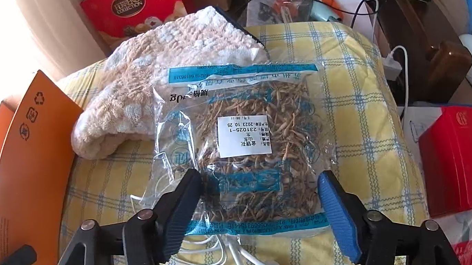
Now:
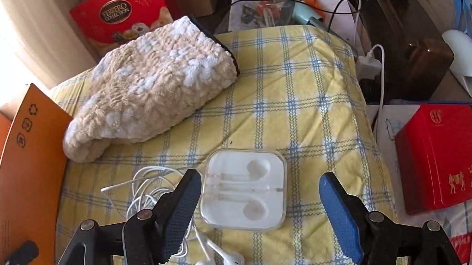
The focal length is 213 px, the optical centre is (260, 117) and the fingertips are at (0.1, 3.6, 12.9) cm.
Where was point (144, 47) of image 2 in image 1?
[165, 36]
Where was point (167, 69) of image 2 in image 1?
[193, 59]
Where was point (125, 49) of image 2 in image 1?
[143, 38]
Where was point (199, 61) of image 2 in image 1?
[229, 51]
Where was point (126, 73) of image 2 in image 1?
[145, 63]
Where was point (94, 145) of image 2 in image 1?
[107, 140]
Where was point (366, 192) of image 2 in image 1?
[404, 193]
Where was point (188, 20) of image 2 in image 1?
[214, 10]
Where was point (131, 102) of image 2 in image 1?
[154, 94]
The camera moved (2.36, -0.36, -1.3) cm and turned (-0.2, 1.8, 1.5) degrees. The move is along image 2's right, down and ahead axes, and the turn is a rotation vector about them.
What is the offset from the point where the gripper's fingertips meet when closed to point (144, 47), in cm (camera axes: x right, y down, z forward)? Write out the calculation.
Same point in image 1: (165, 36)
Lens distortion: too large to triangulate
Depth: about 21.7 cm
Right of the camera: about -13.8 cm
Down from the camera: about -8.4 cm
From the fingertips = (right, down, depth) - fingertips = (-13.8, -8.4, 21.7) - (0.1, 3.6, 12.9) = (-13.9, -12.0, 8.8) cm
Between the fingers? no
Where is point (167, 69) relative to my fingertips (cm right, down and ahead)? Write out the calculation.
Same point in image 1: (193, 59)
Lens distortion: too large to triangulate
Depth: about 18.0 cm
Right of the camera: about -8.6 cm
Down from the camera: about -4.4 cm
From the fingertips = (right, down, depth) - fingertips = (-8.6, -4.4, 18.0) - (0.1, 3.6, 12.9) = (-8.7, -8.0, 5.1) cm
Between the fingers? no
